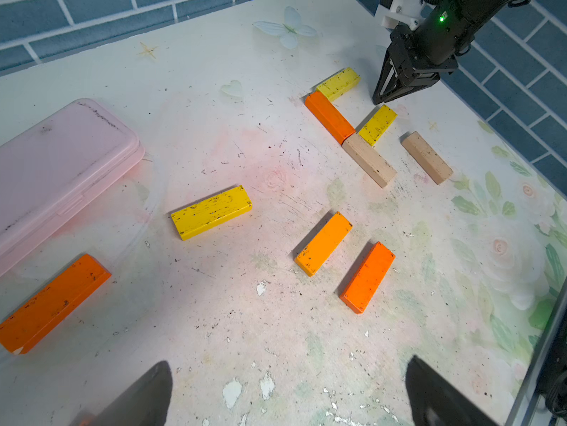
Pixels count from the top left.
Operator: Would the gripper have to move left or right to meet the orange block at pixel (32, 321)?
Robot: Left.
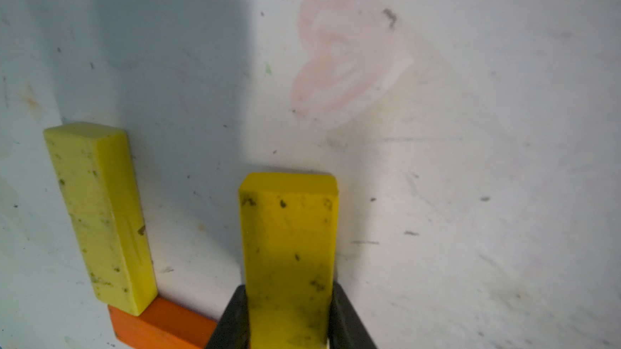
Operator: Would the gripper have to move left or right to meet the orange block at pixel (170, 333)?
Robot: Left.
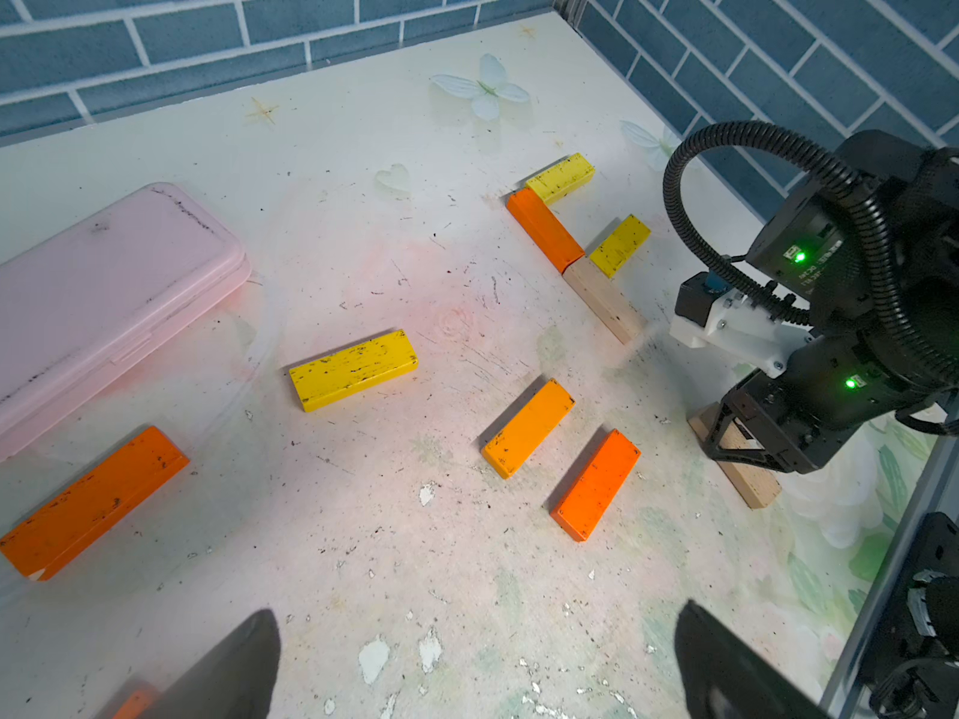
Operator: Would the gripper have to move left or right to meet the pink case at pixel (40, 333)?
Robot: Left.
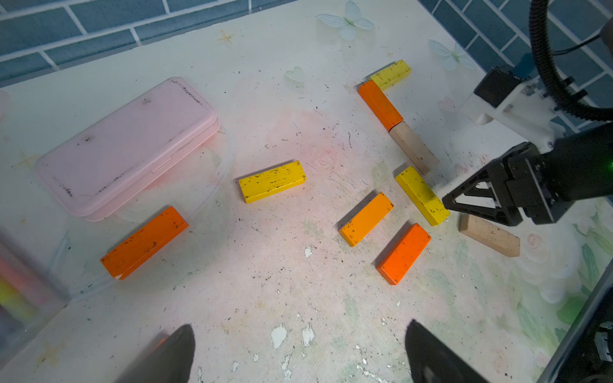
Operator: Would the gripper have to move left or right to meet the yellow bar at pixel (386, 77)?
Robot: Right.
